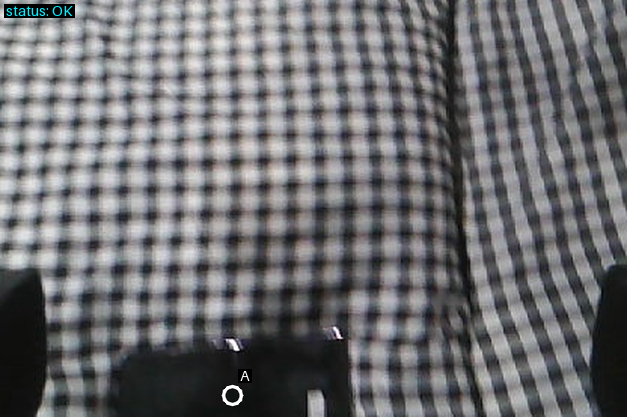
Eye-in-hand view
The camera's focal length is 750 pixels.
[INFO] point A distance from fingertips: 42.7 centimetres.
